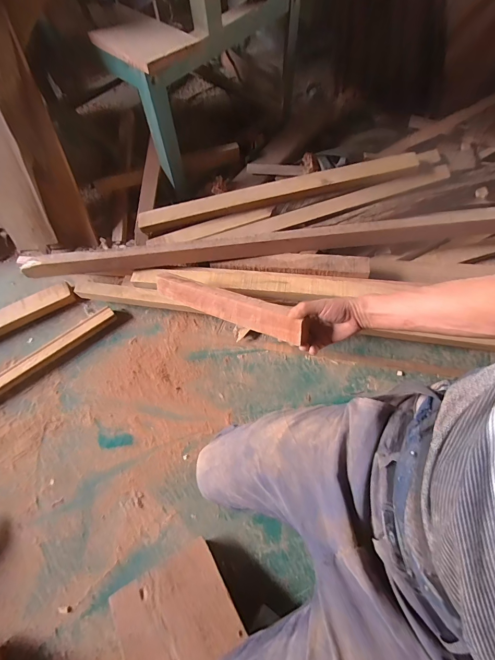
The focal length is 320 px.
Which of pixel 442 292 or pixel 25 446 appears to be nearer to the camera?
pixel 442 292

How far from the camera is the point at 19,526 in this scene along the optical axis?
684 mm

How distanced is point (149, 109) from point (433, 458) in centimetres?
87.3

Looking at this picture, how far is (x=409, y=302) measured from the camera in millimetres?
492

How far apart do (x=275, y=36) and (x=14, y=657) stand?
1.998m

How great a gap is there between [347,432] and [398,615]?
206mm

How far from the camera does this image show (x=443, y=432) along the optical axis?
1.094ft

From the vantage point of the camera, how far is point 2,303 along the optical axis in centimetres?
94.4

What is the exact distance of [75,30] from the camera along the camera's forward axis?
2.387 ft

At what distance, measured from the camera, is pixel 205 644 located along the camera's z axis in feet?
1.714

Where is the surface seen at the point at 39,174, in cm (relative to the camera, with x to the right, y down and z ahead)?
(-56.0, -41.8, 84.4)

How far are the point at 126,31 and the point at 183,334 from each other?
711 millimetres

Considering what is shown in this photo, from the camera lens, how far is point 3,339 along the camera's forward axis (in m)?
0.862

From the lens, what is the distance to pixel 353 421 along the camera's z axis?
47.5 centimetres

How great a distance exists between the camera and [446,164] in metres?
0.900

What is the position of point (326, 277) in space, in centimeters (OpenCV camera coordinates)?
(20.6, -13.8, 83.6)

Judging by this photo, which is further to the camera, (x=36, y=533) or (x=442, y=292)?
(x=36, y=533)

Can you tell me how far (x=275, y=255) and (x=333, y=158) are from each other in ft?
1.148

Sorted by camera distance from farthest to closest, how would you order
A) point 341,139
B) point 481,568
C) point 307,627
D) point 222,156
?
point 341,139 > point 222,156 > point 307,627 > point 481,568

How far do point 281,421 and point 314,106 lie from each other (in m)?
1.203

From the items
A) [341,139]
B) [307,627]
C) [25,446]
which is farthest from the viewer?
[341,139]

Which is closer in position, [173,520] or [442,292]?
[442,292]

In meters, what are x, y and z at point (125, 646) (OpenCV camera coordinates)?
(-0.197, 0.510, 0.524)
